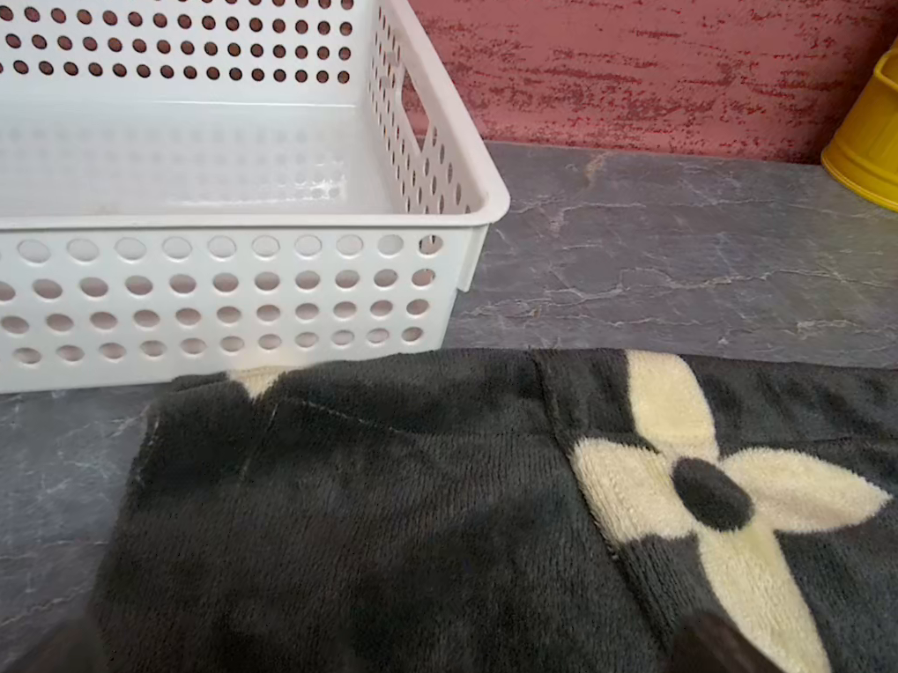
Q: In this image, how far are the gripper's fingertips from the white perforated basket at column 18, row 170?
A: About 33.8 cm.
